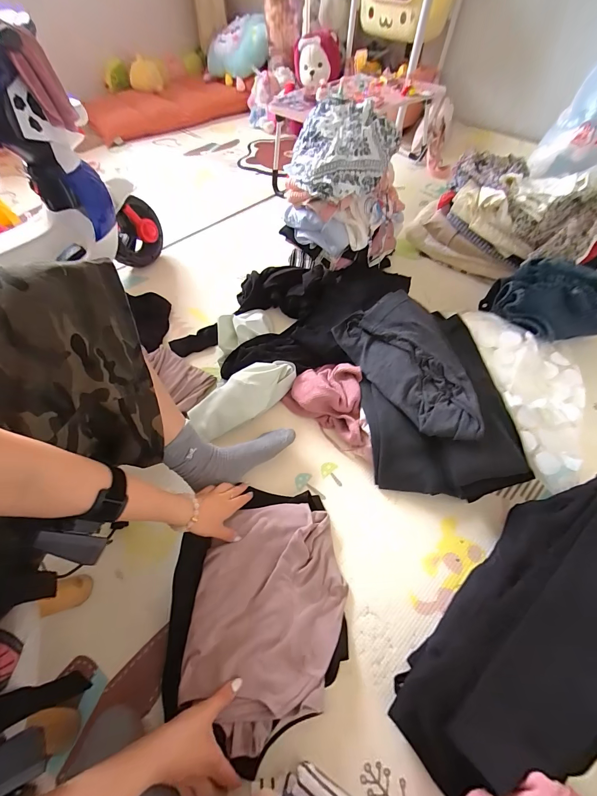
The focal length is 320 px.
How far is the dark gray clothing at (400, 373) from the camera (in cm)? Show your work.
Opposite edges: (373, 305), (474, 440)
Real span ≈ 34.8 cm
Span in pixels = sqrt((474 - 373)^2 + (440 - 305)^2) = 169 px
Distance from the camera = focal length * real span / span in pixels = 320 * 34.8 / 169 = 65.9 cm
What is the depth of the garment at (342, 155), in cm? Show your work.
Opposite edges: (366, 100), (322, 200)
Real span ≈ 24.5 cm
Span in pixels = sqrt((366 - 322)^2 + (200 - 100)^2) = 109 px
Distance from the camera = focal length * real span / span in pixels = 320 * 24.5 / 109 = 71.9 cm
